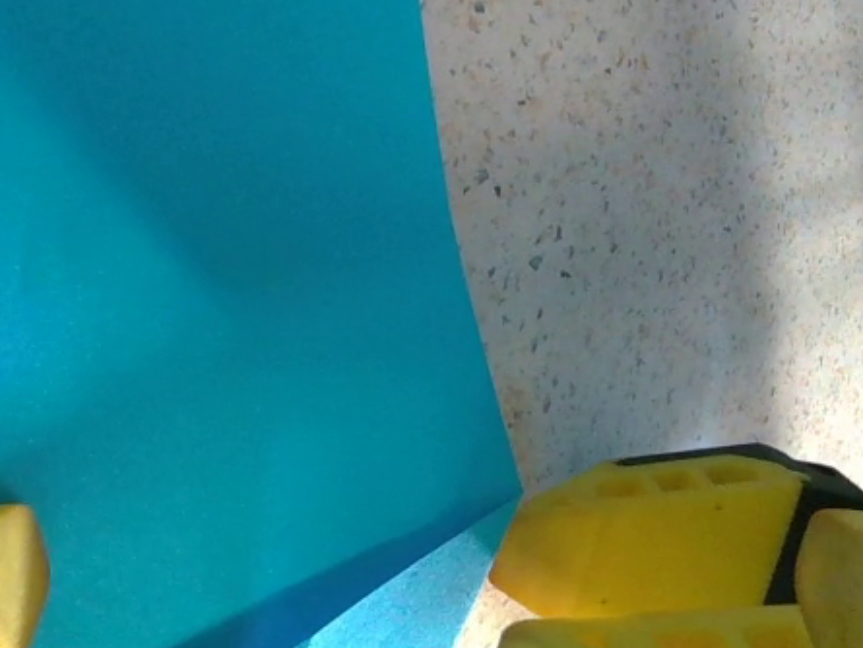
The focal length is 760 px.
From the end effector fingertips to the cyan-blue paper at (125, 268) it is 52 millimeters.
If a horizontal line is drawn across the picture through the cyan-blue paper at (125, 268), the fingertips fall below it.
